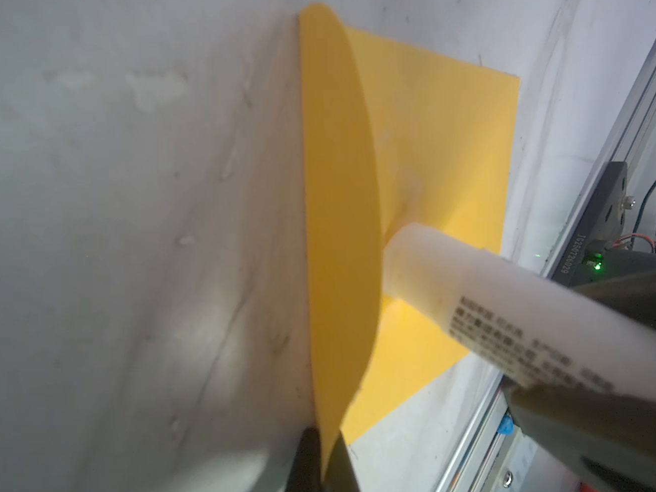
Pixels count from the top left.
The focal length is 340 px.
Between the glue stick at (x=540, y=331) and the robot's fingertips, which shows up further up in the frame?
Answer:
the glue stick at (x=540, y=331)
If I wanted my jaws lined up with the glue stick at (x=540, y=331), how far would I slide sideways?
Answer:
right: 5cm
